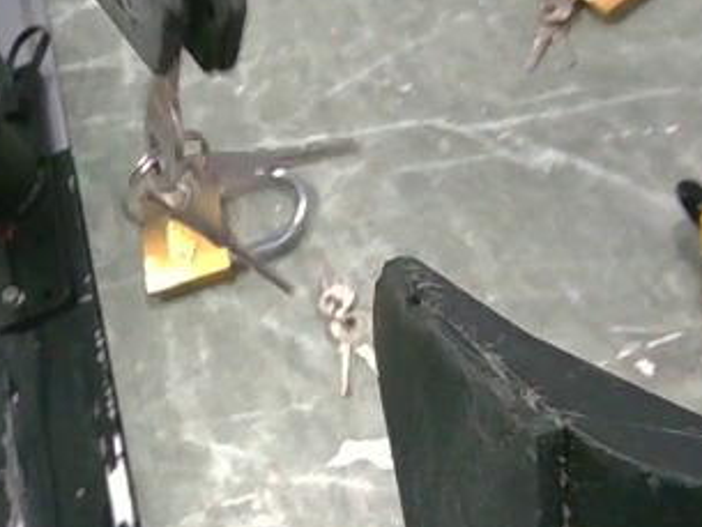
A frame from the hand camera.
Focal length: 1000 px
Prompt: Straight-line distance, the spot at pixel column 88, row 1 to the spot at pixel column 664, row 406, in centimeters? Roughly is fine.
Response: About 67 cm, straight-line.

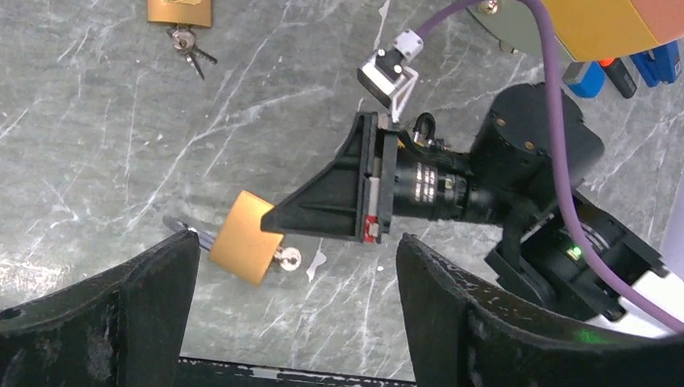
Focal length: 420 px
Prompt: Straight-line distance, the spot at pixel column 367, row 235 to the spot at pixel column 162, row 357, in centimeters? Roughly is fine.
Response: About 22 cm, straight-line.

